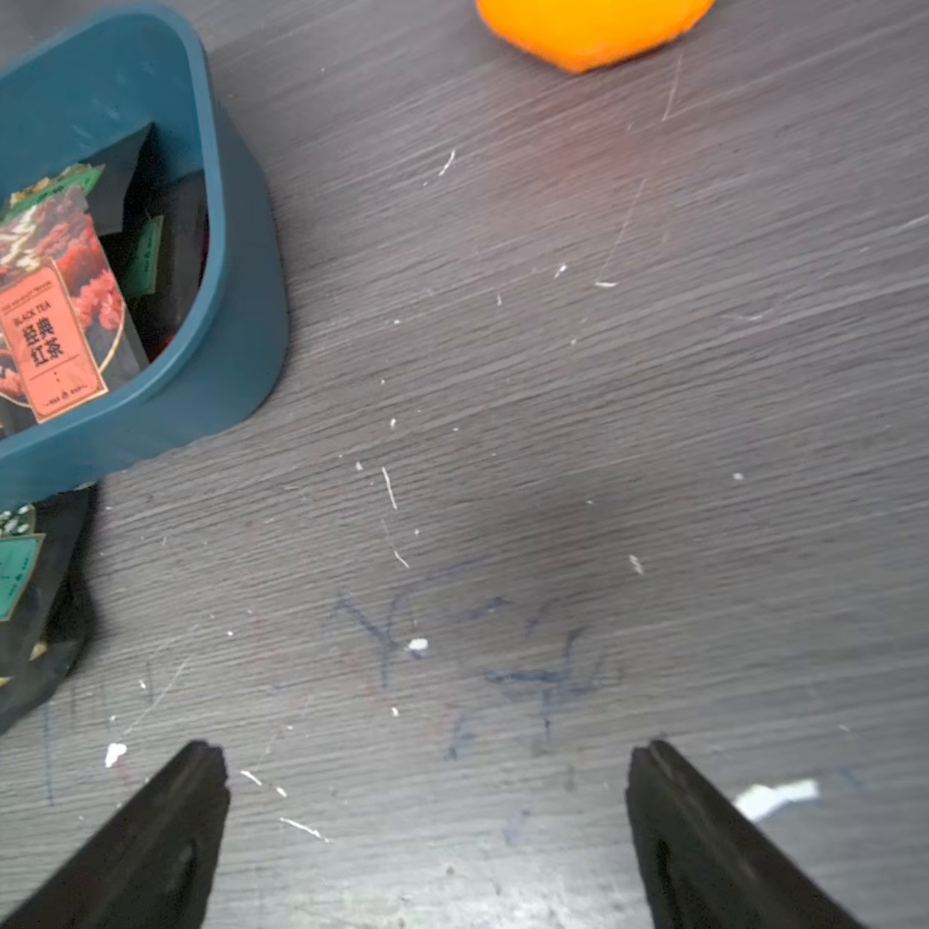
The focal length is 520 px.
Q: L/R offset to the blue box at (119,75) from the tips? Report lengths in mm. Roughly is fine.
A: left by 138 millimeters
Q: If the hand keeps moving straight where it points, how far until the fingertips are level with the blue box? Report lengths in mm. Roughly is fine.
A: 201 millimeters
